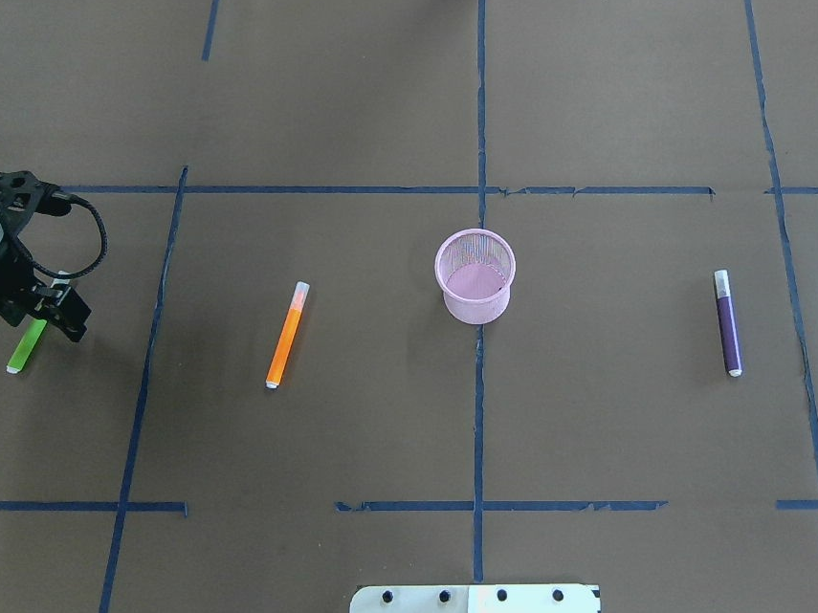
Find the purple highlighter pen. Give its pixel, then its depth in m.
(729, 333), 0.824 m
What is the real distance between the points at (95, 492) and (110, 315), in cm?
21.1
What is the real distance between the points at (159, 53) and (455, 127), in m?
0.45
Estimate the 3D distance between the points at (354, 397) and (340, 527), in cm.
14.5
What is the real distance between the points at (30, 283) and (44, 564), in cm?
30.9
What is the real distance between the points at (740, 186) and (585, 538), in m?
0.50
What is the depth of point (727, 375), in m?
0.82
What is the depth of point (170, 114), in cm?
93.4
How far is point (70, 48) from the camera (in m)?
0.97
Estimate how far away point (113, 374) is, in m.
0.81
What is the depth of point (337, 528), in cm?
74.8
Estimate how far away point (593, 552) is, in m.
0.74
